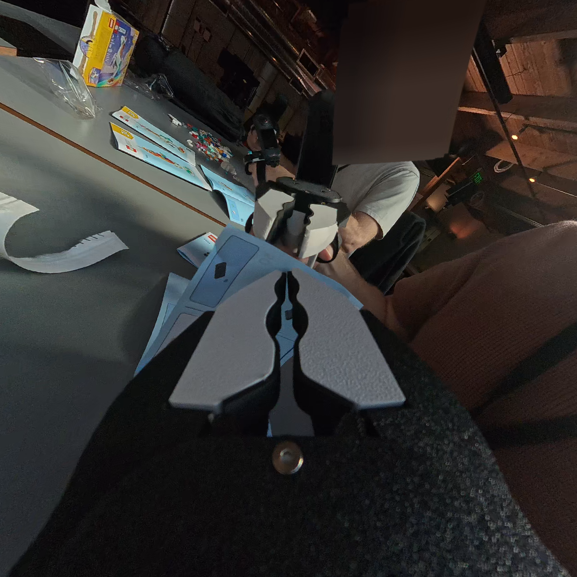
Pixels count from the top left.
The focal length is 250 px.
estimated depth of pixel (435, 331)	33.1 centimetres
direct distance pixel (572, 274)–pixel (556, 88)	492.6 centimetres
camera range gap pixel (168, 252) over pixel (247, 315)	20.5 centimetres
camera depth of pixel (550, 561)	4.1 centimetres
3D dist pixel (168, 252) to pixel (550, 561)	33.1 centimetres
